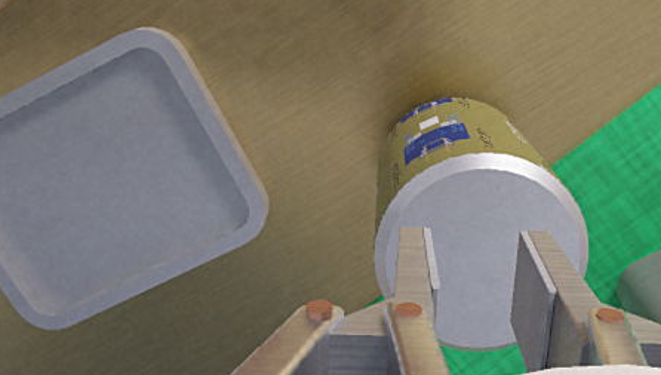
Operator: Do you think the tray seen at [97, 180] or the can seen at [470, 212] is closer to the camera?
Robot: The can.
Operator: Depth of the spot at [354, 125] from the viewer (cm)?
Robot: 34cm.
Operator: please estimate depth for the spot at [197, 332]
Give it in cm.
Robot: 38cm.
